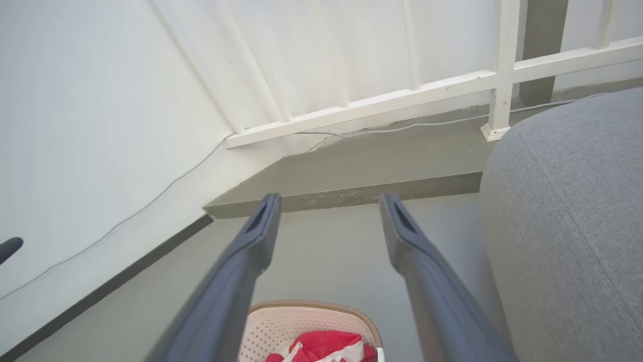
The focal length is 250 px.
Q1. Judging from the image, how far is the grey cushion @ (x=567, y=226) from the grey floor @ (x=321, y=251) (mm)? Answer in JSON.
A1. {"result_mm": 518}

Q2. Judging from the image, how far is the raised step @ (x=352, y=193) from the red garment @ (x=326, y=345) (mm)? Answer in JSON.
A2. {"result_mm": 387}

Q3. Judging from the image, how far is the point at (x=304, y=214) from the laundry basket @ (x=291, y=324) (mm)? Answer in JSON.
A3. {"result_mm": 363}

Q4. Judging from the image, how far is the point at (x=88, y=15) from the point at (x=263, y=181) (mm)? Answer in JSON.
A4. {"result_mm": 640}

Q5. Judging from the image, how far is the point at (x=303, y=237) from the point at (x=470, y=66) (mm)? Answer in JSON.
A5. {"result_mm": 723}

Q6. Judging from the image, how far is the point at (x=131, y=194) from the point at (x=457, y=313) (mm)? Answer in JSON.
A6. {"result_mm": 954}

